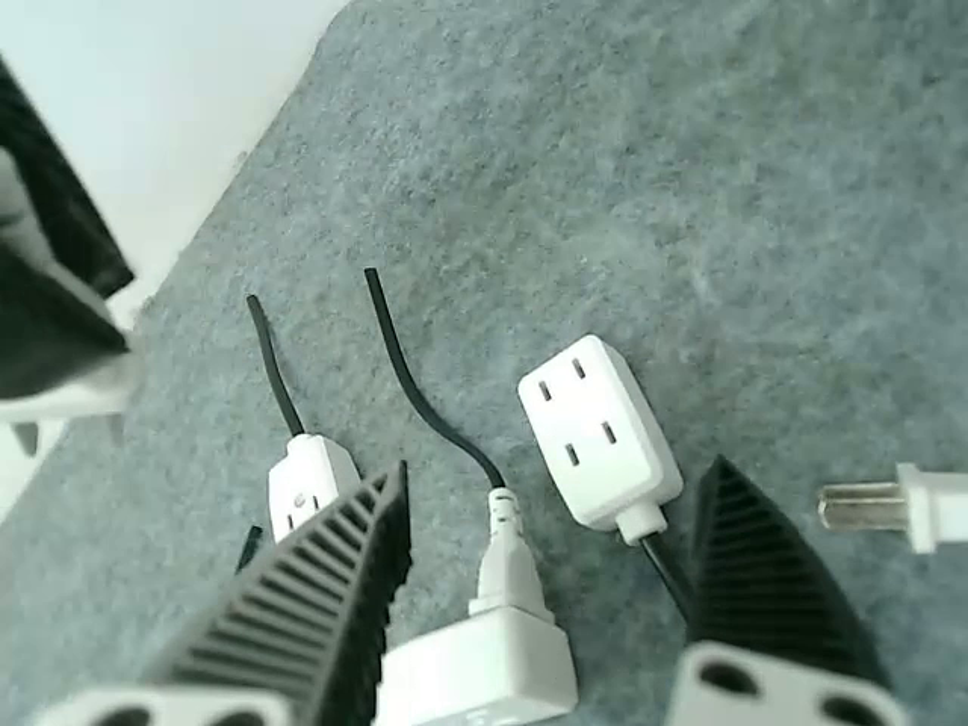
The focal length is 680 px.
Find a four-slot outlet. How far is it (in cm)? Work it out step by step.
Pixel: (596, 430)
Opposite edges: (557, 354), (647, 535)
Apparent span = √((647 - 557)² + (535 - 354)²) = 202 px
Actual span ≈ 5.6 cm
Distance = focal length · actual span / apparent span = 680 · 5.6 / 202 = 18.9 cm
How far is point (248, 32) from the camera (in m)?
0.441
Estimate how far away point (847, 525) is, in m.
0.144
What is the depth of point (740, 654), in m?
0.082
